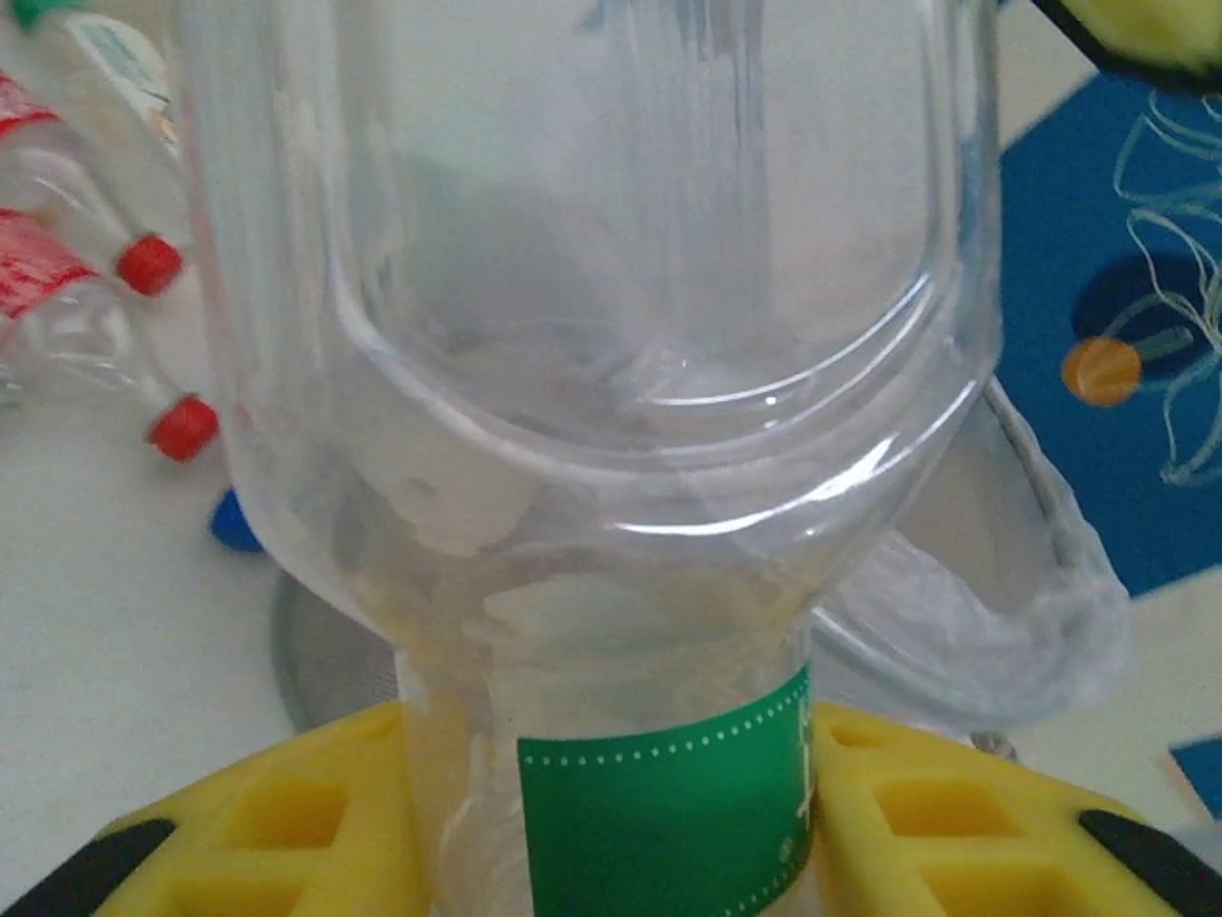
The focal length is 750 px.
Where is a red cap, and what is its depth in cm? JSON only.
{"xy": [188, 425], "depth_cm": 35.3}
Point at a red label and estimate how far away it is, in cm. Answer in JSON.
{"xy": [41, 266], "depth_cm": 32.8}
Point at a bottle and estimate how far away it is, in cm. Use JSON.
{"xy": [69, 339], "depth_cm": 33.0}
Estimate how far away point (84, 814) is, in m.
0.287
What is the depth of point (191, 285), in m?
0.441
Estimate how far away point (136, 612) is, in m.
0.335
